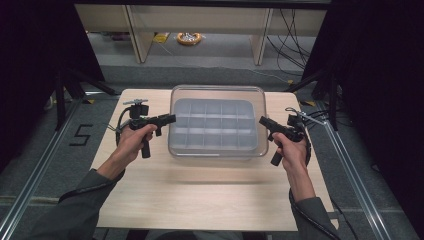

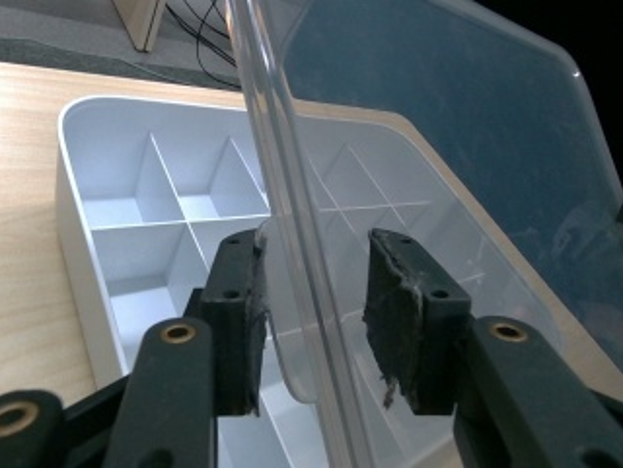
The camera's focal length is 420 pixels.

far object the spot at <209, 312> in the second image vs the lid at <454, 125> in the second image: lid at <454, 125> in the second image
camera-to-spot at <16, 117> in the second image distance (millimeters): 288
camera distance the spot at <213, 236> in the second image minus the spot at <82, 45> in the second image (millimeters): -1146
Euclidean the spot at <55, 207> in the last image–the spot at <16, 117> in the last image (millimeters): 84
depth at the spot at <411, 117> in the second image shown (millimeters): 194
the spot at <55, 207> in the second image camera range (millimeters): 263
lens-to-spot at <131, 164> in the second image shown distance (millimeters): 276
